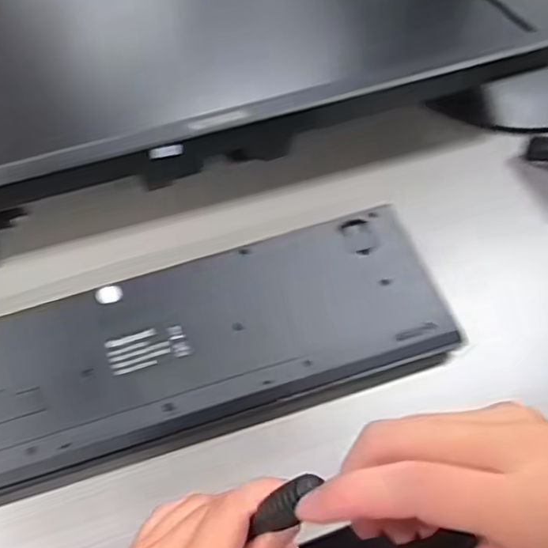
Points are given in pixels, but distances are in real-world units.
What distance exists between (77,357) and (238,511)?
184 millimetres

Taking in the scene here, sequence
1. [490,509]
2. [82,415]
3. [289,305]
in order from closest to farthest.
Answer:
[490,509] < [82,415] < [289,305]

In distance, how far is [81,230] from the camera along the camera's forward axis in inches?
20.00

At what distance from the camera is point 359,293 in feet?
1.55

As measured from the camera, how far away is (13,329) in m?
0.40

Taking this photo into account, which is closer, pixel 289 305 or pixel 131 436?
pixel 131 436

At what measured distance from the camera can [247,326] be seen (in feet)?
1.43

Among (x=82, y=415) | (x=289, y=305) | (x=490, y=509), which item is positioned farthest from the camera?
(x=289, y=305)

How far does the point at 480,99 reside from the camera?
0.63m

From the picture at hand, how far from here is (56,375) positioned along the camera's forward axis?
0.39m

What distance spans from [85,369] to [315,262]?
187 millimetres

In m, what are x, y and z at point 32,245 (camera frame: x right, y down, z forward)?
(-0.199, -0.024, 0.483)

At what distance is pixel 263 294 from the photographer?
1.473 ft

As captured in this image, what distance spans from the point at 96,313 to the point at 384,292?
20.8cm

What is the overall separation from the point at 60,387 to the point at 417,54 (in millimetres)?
1125

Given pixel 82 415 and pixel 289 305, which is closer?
pixel 82 415

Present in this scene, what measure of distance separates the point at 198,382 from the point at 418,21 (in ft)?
3.44

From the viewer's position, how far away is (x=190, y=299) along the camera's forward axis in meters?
0.44

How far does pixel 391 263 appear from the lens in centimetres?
48.3

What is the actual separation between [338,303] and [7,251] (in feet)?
0.86

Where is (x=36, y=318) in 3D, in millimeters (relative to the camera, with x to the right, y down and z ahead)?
(-166, 31, 405)

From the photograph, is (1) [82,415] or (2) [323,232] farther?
(2) [323,232]

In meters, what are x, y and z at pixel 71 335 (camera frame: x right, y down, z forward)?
(-0.141, 0.043, 0.405)
